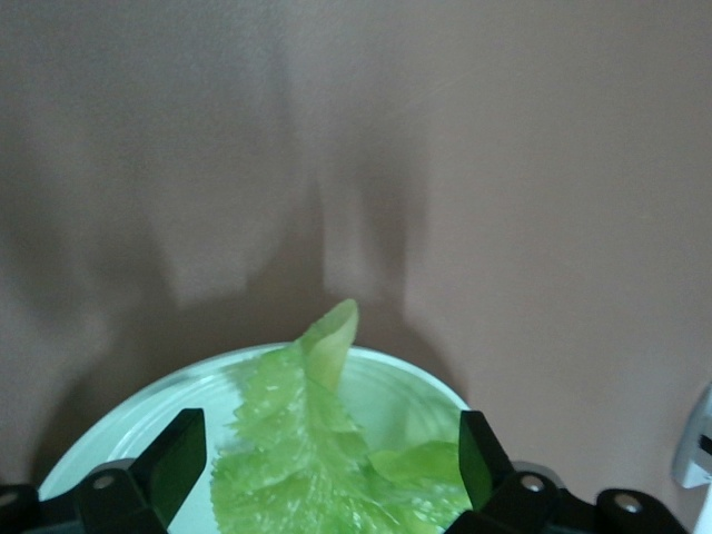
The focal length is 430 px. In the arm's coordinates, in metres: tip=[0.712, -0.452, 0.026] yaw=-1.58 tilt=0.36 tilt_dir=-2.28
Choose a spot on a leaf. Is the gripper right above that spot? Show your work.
Leaf: pixel (312, 445)
Spot straight below the gripper: (332, 434)
Error right in the picture ≈ -0.009 m
Error up in the picture ≈ 0.002 m
Picture right, in the arm's axes = (cos(yaw), sin(yaw)) = (cos(-1.58), sin(-1.58)) = (-0.009, -1.000)
Picture up, in the arm's axes = (-sin(yaw), cos(yaw)) = (1.000, -0.009)
Move = error right × picture right + error up × picture up = -0.009 × (-0.009, -1.000) + 0.002 × (1.000, -0.009) = (0.002, 0.009) m
Goal = tip + move = (0.712, -0.452) + (0.002, 0.009) = (0.714, -0.443) m
Distance to move = √(0.002² + 0.009²) = 0.009 m
Lined up (within 0.02 m)? 0.009 < 0.02, so yes
